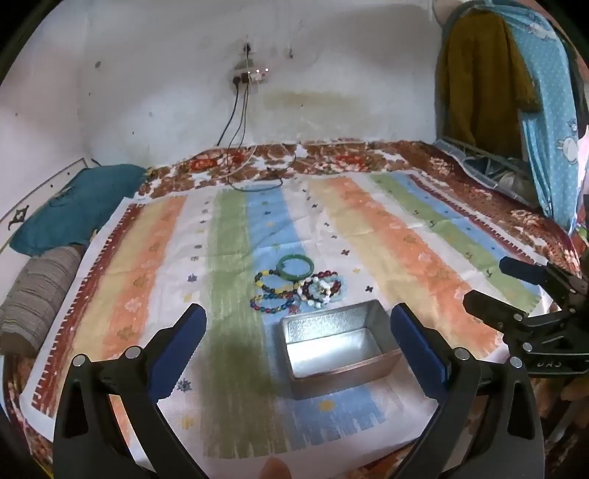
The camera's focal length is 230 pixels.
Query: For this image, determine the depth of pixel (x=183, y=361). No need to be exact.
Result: It's about 8 cm away.
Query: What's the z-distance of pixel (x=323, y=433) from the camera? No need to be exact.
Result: Depth: 19 cm.
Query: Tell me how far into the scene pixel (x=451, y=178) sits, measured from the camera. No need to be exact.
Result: I'd estimate 95 cm.
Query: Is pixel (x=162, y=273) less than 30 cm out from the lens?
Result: no
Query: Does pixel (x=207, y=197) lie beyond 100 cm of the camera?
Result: no
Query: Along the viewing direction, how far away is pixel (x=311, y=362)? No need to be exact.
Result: Approximately 29 cm.
